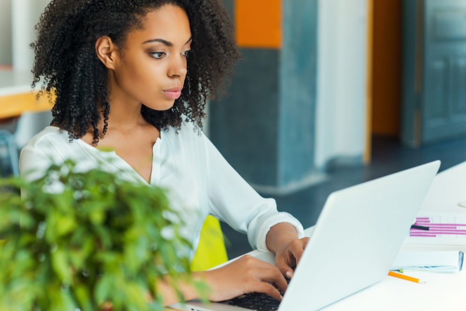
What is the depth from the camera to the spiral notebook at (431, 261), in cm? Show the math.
Opposite edges: (394, 261), (463, 261)
Actual size parallel to the image plane ≈ 14.3 cm
Size in pixels = 463 - 394 = 69 px
Focal length ≈ 1150 px
Depth = focal length * actual size / size in pixels = 1150 * 14.3 / 69 = 238.3 cm
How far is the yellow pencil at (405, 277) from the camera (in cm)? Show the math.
Opposite edges: (388, 272), (423, 282)
Actual size parallel to the image plane ≈ 7.5 cm
Size in pixels = sqrt((423 - 388)^2 + (282 - 272)^2) = 36 px
Depth = focal length * actual size / size in pixels = 1150 * 7.5 / 36 = 239.6 cm
